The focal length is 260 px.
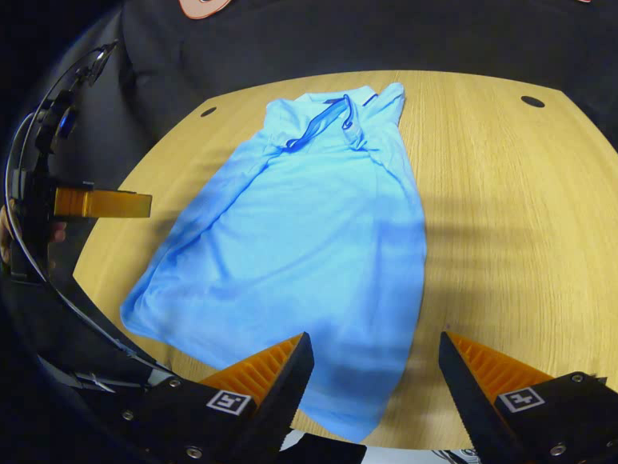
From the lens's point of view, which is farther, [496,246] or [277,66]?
[277,66]

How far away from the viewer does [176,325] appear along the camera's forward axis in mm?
238

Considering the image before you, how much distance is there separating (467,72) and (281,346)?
68.7 cm

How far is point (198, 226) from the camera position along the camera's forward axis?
31.2 cm

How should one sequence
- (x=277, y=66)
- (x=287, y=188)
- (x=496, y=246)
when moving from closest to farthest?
(x=496, y=246), (x=287, y=188), (x=277, y=66)

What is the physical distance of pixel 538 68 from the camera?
0.280 meters

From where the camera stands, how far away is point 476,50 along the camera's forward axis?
1.099ft

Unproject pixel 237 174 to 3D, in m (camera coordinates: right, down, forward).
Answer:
(-0.104, -0.091, 0.346)

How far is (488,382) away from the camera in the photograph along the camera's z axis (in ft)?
0.225

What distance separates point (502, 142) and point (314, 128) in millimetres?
277

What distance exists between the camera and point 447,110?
0.331 meters

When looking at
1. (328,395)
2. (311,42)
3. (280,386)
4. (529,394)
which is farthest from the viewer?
(311,42)

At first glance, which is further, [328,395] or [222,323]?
[222,323]

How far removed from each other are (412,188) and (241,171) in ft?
0.764

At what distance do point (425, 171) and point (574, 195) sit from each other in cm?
19.8

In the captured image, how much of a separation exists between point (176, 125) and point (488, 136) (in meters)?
0.836

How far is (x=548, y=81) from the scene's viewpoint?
0.967ft

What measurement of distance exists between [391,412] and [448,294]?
0.120 metres

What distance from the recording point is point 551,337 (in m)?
0.119

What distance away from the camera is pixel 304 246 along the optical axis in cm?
24.9

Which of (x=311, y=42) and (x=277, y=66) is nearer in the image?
(x=311, y=42)

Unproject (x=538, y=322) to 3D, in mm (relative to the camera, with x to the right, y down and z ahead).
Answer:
(179, 87, 132)

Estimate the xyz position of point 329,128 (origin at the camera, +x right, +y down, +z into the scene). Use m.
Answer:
(0.025, -0.180, 0.364)
